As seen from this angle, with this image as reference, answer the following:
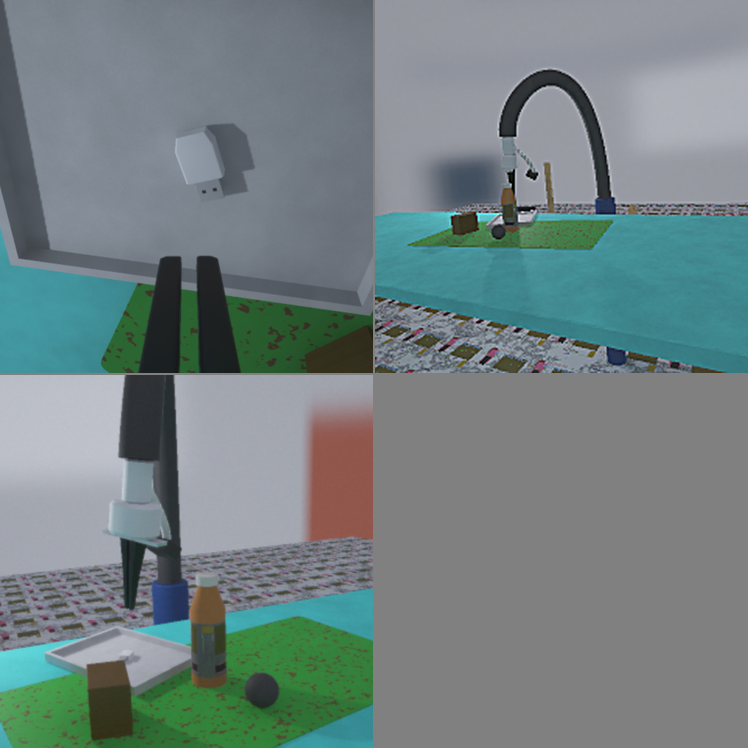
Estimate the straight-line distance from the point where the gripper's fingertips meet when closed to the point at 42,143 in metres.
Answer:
0.12

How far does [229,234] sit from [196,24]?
0.10 metres

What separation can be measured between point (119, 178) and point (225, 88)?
0.227 ft

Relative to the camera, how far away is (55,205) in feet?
0.65

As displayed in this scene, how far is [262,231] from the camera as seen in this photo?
0.618 feet

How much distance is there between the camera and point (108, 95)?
0.16m

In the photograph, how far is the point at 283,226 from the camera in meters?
0.18

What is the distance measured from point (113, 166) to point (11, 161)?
5.4cm

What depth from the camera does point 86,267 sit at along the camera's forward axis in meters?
0.20

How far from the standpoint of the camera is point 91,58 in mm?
153

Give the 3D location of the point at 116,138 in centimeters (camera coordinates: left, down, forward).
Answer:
(3.3, -2.3, 17.1)

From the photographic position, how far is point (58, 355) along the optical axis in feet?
0.93

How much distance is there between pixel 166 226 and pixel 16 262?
9.2cm

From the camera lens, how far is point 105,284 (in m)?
0.23

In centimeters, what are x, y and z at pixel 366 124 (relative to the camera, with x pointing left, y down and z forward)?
(-7.5, -2.6, 15.2)

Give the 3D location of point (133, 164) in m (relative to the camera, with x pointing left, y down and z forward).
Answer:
(0.026, -0.011, 0.178)

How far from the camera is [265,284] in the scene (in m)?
0.20

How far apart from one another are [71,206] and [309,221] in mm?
124

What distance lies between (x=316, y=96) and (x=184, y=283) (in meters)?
0.12
